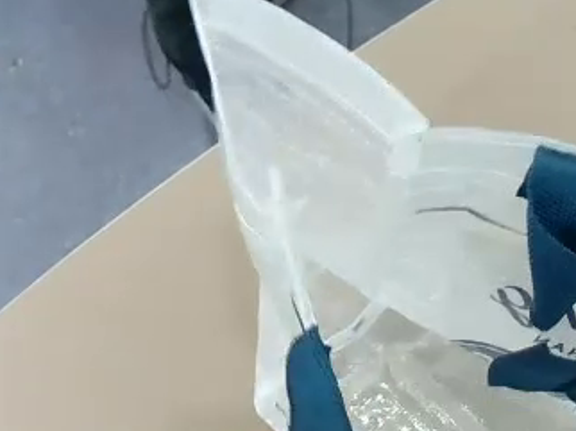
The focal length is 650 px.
Input: What is the distance between the camera and the spot at (122,228)? Reply in plain English.
Output: 46.6 centimetres.
Input: Tell me how far into the scene the spot at (135,419) sits, measured from the camera. Reply in plain English.
Output: The spot at (135,419) sits about 41.9 centimetres away.
Input: How far away from the viewer does the spot at (67,260) sit? Reply in plain English.
Output: About 46.1 centimetres.
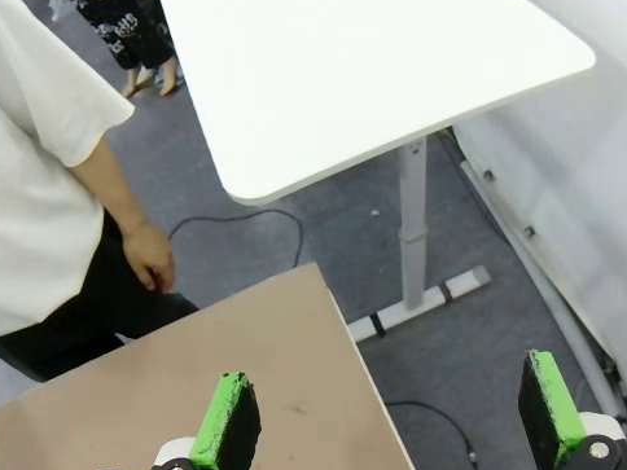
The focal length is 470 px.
Input: What is the distance between the camera and the spot at (382,206)? Reply in plain English.
Output: 158.3 centimetres.
Input: Tell me how far into the scene the spot at (432,220) sits, measured from the camera. Reply in plain English.
Output: The spot at (432,220) sits about 161.2 centimetres away.
Input: How far away from the viewer does the spot at (257,266) sit? Reply in plain English.
Output: About 153.7 centimetres.
